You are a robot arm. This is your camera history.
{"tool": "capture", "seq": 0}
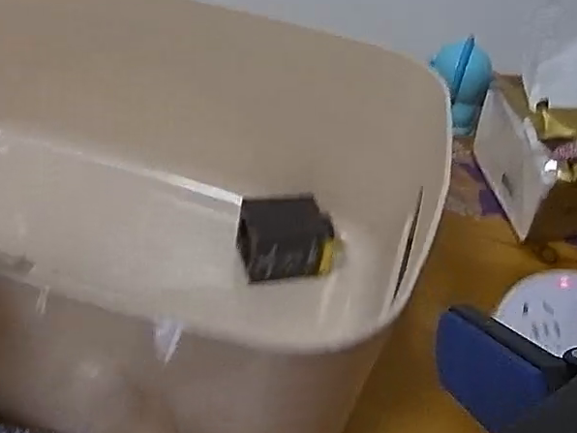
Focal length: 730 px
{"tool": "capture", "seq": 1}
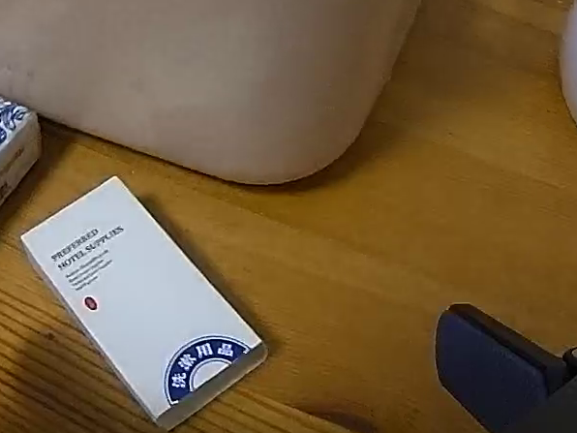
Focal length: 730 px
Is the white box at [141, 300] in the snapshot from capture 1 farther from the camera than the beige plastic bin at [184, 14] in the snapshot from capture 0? nope
